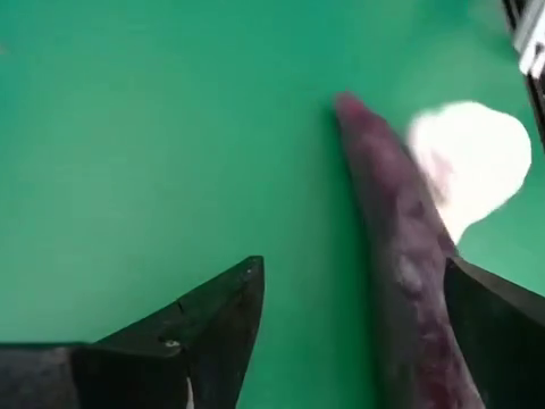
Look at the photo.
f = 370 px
> What move in the plane at right angles to the fingers makes the tool tip face the eggplant seen at (426, 380) head-on (metres)? A rough figure will do. Digits only. Use signs: + is right and down.
[+0.03, +0.04]
